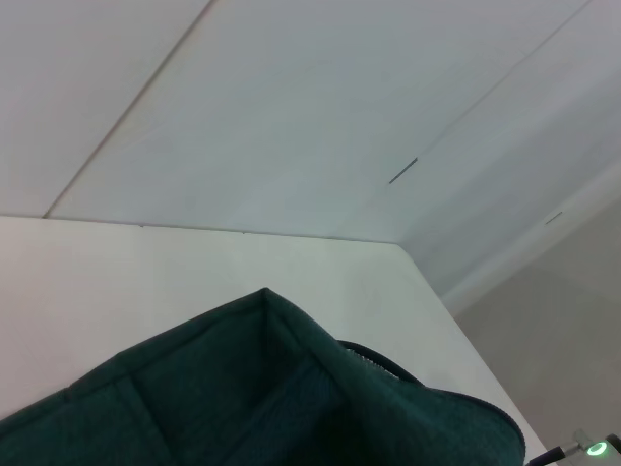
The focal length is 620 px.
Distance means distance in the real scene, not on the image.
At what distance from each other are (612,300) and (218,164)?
4.199ft

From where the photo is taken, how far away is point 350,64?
18.47 inches

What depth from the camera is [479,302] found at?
1635mm

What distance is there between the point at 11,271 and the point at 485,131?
21.08 inches

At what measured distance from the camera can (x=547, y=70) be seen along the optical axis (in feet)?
2.191

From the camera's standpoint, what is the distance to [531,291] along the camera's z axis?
5.169 feet

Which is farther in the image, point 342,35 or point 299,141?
point 299,141

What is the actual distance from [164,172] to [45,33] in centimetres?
16.3

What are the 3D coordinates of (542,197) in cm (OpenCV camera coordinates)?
(41.9, -6.3, 112.9)

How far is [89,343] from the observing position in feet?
1.311

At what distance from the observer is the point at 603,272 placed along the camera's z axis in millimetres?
1493

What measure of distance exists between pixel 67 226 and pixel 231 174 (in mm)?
135

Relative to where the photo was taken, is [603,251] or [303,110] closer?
[303,110]

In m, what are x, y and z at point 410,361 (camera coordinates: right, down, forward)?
(0.113, 0.147, 0.705)

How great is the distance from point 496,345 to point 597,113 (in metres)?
0.856

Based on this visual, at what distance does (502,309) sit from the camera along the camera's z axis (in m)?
1.609

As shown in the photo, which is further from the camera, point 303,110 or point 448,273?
point 448,273

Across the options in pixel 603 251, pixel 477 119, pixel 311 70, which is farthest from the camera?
pixel 603 251

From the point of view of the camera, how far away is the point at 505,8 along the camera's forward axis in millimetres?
517

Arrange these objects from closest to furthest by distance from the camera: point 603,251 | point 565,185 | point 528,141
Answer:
1. point 528,141
2. point 565,185
3. point 603,251

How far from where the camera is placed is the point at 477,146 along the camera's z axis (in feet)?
2.470

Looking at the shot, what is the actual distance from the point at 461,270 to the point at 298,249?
684 mm

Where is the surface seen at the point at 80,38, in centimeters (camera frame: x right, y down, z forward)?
(-11.9, -10.1, 32.5)
